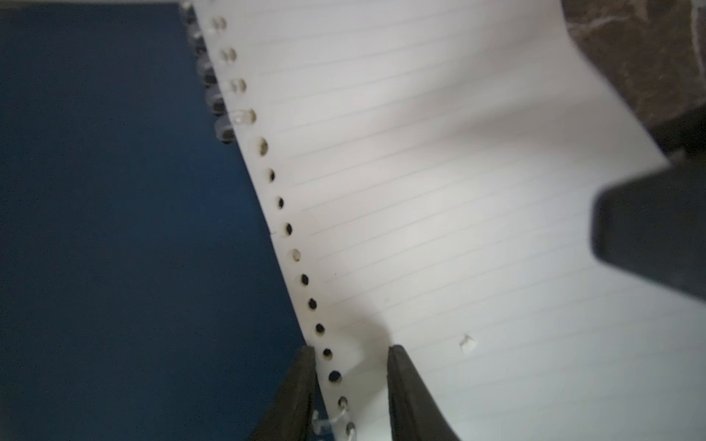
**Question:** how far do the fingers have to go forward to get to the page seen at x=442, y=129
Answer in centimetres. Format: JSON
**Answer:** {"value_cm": 3.9}

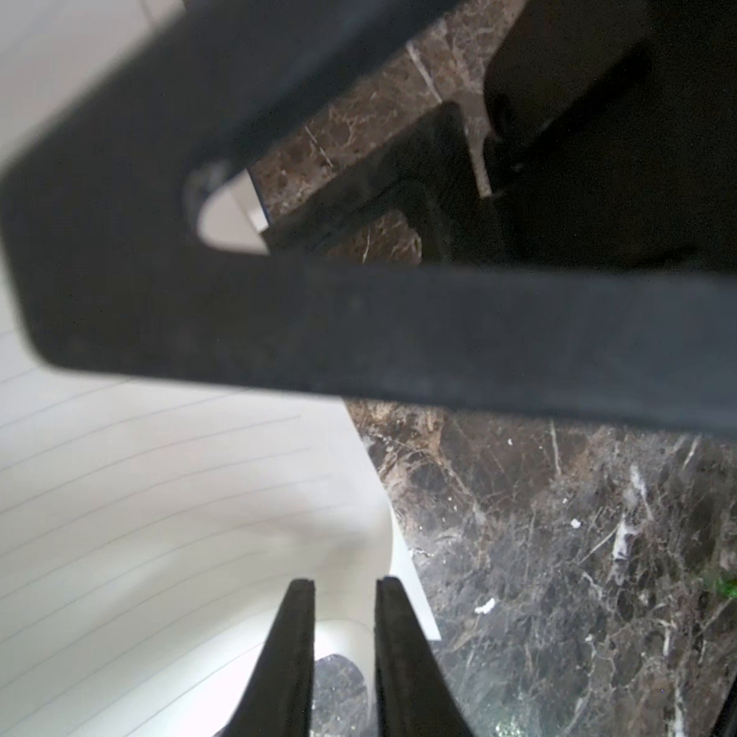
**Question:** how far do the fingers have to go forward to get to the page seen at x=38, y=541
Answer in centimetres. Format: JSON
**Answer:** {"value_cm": 1.7}

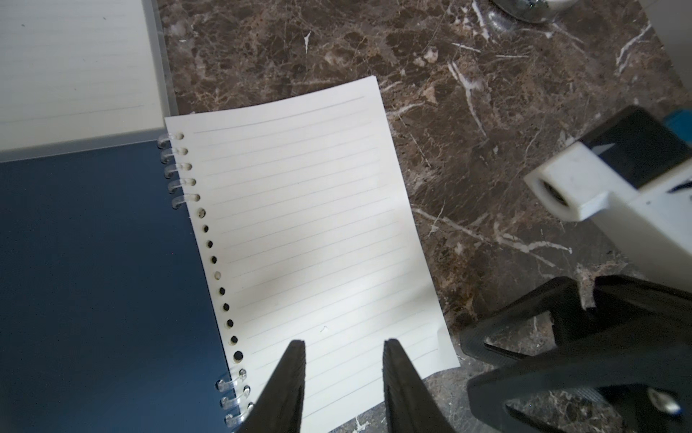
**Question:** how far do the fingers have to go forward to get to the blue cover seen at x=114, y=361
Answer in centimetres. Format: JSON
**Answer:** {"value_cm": 2.7}

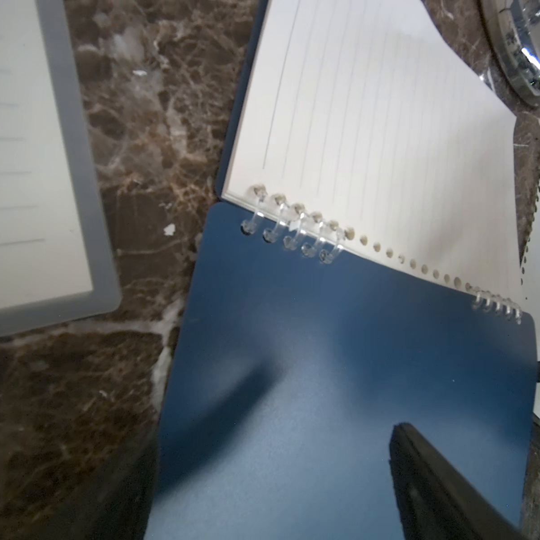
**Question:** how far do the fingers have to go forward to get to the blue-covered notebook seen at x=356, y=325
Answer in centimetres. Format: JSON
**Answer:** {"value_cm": 5.2}

